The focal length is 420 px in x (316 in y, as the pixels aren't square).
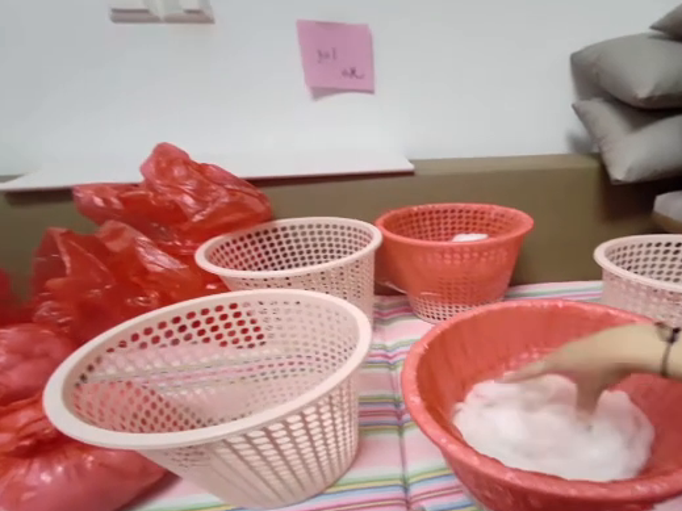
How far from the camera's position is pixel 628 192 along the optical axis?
3.067 ft

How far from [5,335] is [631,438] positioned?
94.8cm

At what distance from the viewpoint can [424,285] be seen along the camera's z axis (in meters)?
0.78

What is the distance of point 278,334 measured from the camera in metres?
0.60

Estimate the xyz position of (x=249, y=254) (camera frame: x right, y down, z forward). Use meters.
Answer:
(-0.158, 0.005, 0.846)

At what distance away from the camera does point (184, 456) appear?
20.62 inches

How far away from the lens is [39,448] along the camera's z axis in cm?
49.4

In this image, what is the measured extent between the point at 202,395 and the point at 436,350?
0.37 meters

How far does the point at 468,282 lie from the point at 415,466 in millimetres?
417

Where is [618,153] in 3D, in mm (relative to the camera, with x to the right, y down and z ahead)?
(541, -271, 780)

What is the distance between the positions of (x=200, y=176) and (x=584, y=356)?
72.3 centimetres

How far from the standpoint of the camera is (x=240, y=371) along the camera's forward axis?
624mm

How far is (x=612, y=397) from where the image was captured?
0.40 m

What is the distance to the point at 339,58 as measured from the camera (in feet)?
3.22

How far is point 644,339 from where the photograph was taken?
239 millimetres

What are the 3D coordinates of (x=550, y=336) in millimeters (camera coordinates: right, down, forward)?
(255, 129, 464)

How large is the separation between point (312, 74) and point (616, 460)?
1040mm
